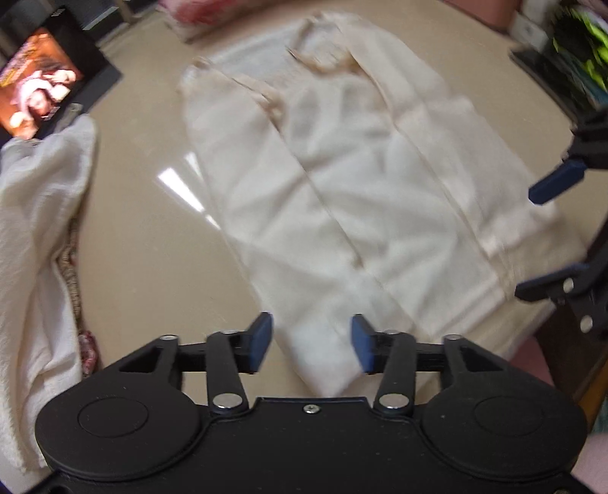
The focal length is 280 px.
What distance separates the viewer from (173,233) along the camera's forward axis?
0.219 m

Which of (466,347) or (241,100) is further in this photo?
(241,100)

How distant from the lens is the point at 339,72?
0.249 meters

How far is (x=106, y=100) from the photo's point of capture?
300 mm

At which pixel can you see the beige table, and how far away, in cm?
(144, 243), 22.0 cm

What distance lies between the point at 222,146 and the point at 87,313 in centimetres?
21.2

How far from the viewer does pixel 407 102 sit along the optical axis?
0.752ft

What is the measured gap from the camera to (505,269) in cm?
18.0

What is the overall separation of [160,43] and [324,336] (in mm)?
493

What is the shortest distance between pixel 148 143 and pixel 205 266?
0.165 meters

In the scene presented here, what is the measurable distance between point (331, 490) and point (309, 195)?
0.644 feet

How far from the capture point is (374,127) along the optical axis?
22.4cm

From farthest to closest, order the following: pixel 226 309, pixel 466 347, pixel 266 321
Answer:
pixel 226 309 > pixel 266 321 > pixel 466 347

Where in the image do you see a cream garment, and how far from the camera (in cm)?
(361, 182), 21.2 cm

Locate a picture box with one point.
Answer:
(38, 83)

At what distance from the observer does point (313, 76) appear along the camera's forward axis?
0.819 ft

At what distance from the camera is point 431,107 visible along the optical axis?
226 millimetres

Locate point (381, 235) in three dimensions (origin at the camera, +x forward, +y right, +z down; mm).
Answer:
(199, 51, -10)

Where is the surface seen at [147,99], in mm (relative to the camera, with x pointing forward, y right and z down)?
(279, -208, -191)

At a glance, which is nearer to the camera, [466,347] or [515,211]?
[466,347]
